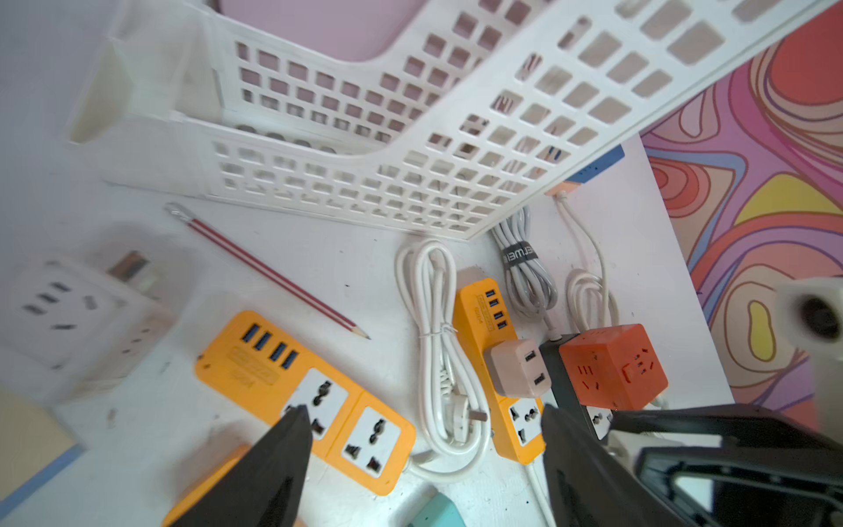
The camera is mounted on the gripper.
(1) Before approaching the red pencil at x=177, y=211, how far must I move horizontally and vertically to be lined up? Report lengths in centimetres. Count left and up as positive.
Solution: (19.0, 1.7)
(2) Let me know the depth of the red pencil. Report lengths in centimetres.
Solution: 22.7
